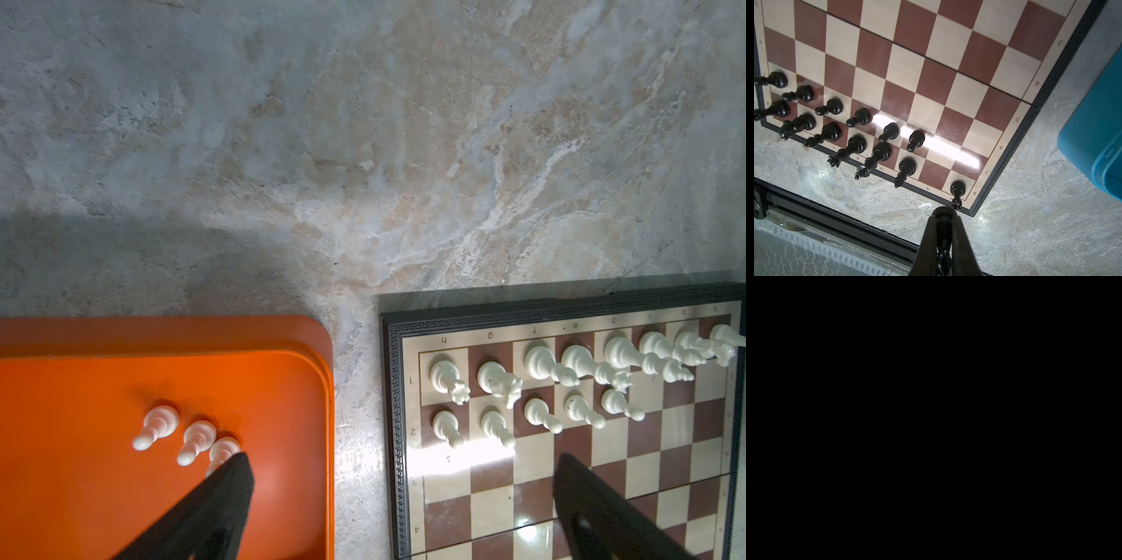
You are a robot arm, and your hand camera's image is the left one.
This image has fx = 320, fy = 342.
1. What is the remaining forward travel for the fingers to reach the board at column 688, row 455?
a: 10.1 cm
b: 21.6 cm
a
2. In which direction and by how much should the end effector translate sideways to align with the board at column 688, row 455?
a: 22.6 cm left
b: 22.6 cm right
b
